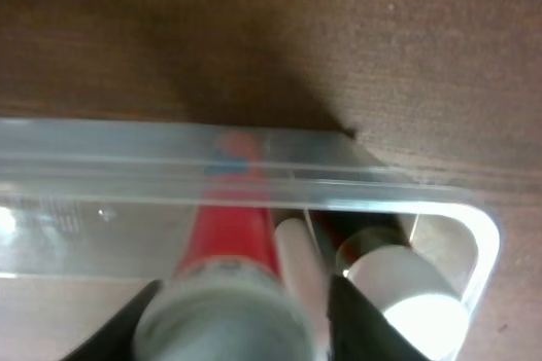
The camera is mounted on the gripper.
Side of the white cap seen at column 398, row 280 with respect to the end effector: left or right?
Right.
